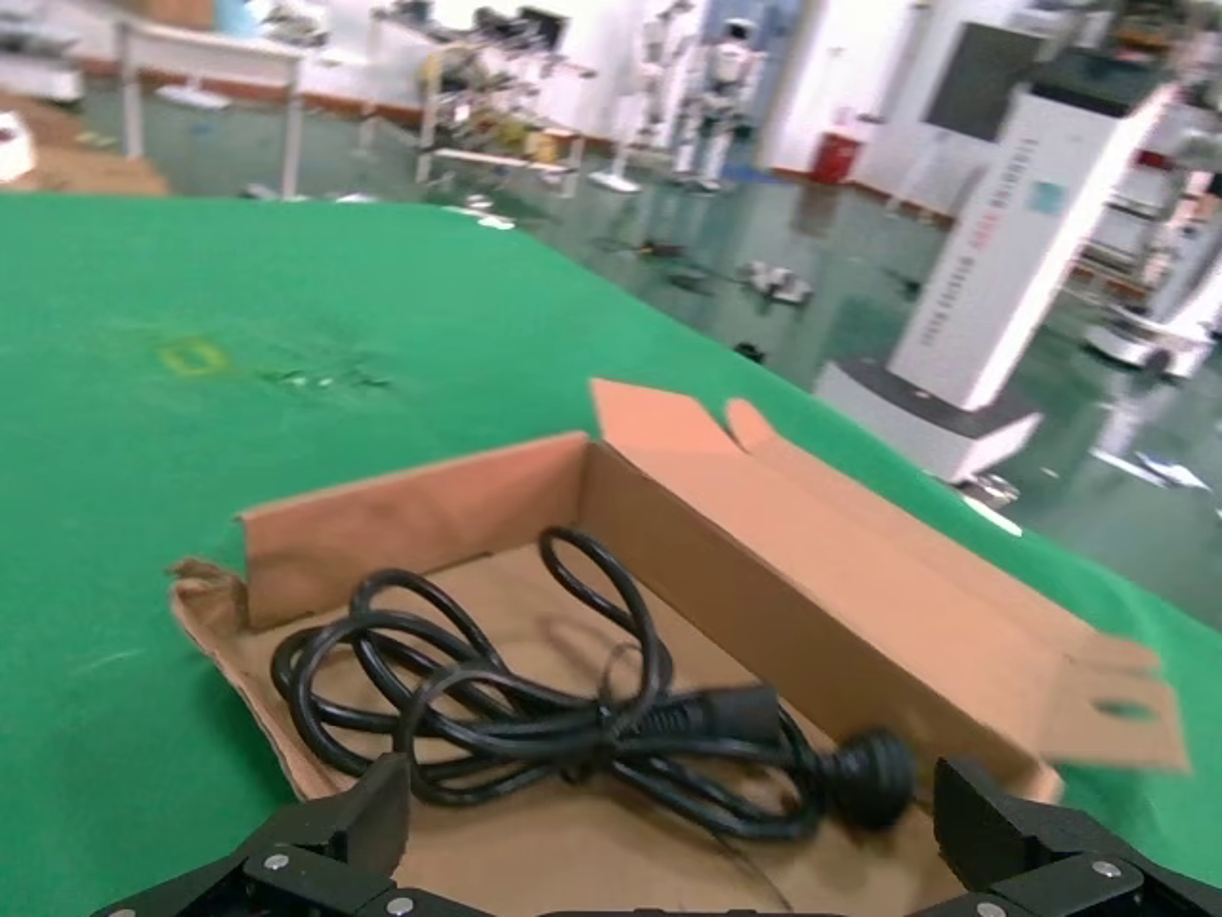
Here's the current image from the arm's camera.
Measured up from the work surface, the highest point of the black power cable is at 4.5 centimeters.
